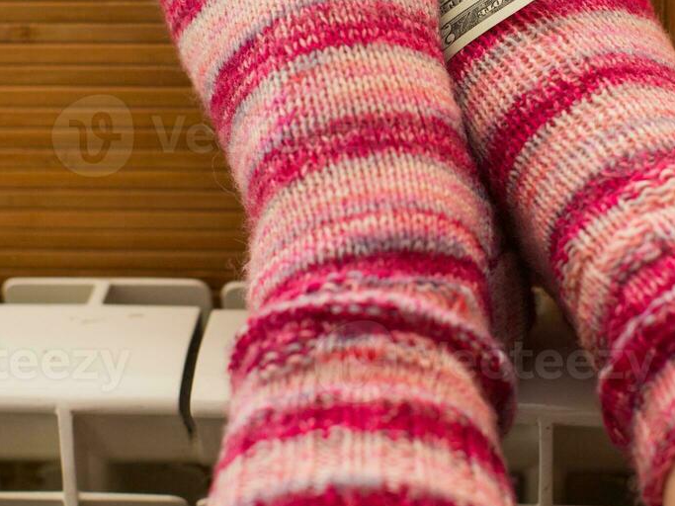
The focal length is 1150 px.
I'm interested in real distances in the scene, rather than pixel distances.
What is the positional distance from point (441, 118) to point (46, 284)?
0.24 m

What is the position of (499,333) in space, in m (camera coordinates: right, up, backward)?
(0.08, -0.04, -0.59)

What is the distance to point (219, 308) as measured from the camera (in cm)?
67

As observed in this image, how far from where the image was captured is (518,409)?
1.74ft

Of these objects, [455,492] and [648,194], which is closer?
[455,492]

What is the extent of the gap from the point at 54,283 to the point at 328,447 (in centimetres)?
28

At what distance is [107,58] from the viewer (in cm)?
65

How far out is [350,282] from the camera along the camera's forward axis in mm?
482

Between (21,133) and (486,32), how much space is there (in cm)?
27

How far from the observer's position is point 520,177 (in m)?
0.60

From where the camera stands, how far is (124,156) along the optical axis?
0.66 m

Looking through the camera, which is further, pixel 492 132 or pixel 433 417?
pixel 492 132

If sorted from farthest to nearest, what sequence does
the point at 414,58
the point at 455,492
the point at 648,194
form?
the point at 414,58, the point at 648,194, the point at 455,492

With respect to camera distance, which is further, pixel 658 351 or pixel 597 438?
pixel 597 438

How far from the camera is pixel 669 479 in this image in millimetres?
455

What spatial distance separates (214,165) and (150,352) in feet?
0.44

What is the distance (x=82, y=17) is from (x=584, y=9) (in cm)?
28

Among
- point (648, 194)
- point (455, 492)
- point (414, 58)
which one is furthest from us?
point (414, 58)

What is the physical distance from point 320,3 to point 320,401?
0.85 feet

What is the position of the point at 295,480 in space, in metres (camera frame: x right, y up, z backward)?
(-0.01, -0.08, -0.41)

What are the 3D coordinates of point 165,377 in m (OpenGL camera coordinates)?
(-0.08, -0.06, -0.57)

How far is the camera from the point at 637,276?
486mm

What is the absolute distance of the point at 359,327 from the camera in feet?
1.50
